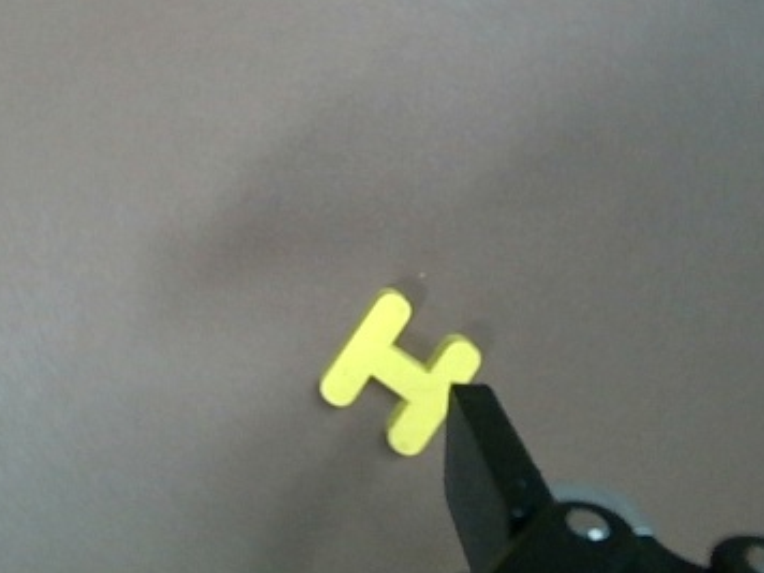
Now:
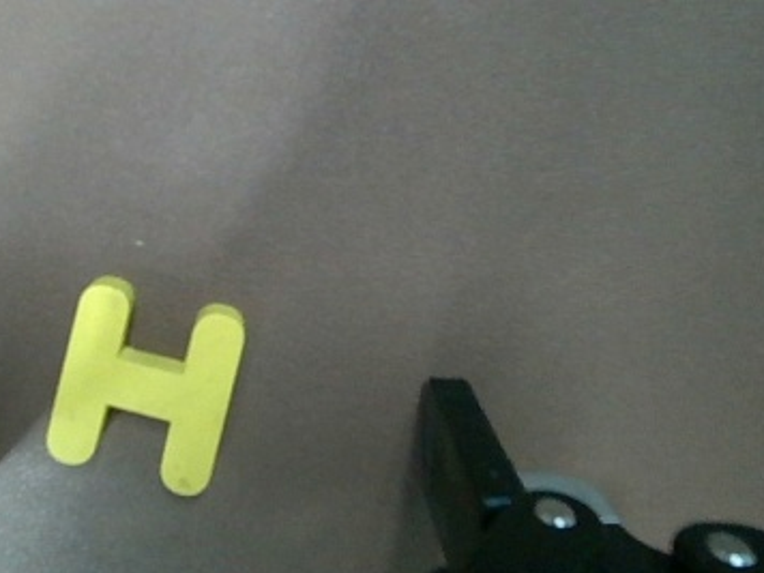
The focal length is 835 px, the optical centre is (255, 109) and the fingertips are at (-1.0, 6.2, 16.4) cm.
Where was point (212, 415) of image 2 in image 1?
[439, 407]
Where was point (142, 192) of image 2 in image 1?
[427, 236]
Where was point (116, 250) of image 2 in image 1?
[405, 272]
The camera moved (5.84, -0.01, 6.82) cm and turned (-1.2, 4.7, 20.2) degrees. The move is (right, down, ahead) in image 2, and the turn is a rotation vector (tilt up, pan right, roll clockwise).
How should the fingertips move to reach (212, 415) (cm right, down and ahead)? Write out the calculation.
In image 1: (439, 407)
Lens distortion: small
Without the rotation = (439, 407) rotated by (1.2, -4.7, -20.2) degrees = (454, 315)
Disparity in x = 454 - 212 = 242 px
Pixels from centre = 454 - 255 = 199 px
Depth = (focal length * move right - pixels from centre * move ahead) / disparity = (835 * 5.84 - 199 * 6.82) / 242 = (4876.4 - 1357.18) / 242 = 3519.22 / 242 = 14.5 cm
Right of the camera = (x - centre x) * depth / focal length = (212 - 255) * 14.5 / 835 = -0.7 cm
Down from the camera = (y - centre y) * depth / focal length = (415 - 109) * 14.5 / 835 = 5.3 cm
From the fingertips = (right, down, depth) - fingertips = (-0.7, 5.3, 14.5) - (-1.0, 6.2, 16.4) = (0.3, -0.9, -1.9) cm
Between the fingers? maybe
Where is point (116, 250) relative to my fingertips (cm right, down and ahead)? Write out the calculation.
In image 1: (405, 272)
Lens distortion: small
Without the rotation = (405, 272) rotated by (1.2, -4.7, -20.2) degrees = (379, 203)
Disparity in x = 379 - 116 = 263 px
Pixels from centre = 379 - 255 = 124 px
Depth = (focal length * move right - pixels from centre * move ahead) / disparity = (835 * 5.84 - 124 * 6.82) / 263 = (4876.4 - 845.68) / 263 = 4030.72 / 263 = 15.3 cm
Right of the camera = (x - centre x) * depth / focal length = (116 - 255) * 15.3 / 835 = -2.5 cm
Down from the camera = (y - centre y) * depth / focal length = (250 - 109) * 15.3 / 835 = 2.6 cm
From the fingertips = (right, down, depth) - fingertips = (-2.5, 2.6, 15.3) - (-1.0, 6.2, 16.4) = (-1.5, -3.6, -1.1) cm
Between the fingers? no
